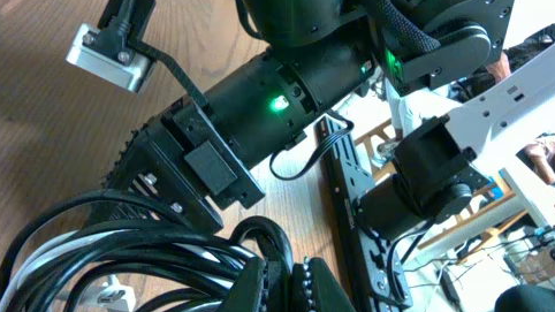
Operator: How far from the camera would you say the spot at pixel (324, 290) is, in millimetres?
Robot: 75 millimetres
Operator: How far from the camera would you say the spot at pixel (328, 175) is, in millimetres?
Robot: 505 millimetres
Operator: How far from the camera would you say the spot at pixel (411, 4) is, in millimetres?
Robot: 203 millimetres
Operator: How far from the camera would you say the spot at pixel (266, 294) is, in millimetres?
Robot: 81 millimetres
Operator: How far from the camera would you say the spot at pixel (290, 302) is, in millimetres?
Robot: 85 millimetres
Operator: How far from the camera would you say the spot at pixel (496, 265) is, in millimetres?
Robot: 2847 millimetres
